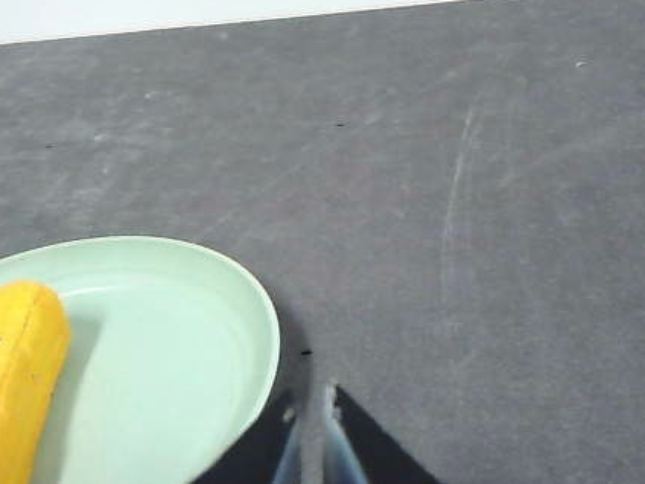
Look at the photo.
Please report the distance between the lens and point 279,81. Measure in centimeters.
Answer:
59.8 centimeters
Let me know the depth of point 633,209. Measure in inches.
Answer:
14.8 inches
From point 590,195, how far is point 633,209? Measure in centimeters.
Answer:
2.4 centimeters
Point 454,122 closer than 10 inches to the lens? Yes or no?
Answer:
No
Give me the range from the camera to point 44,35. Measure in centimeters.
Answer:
79.1 centimeters
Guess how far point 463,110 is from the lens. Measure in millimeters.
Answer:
507 millimeters
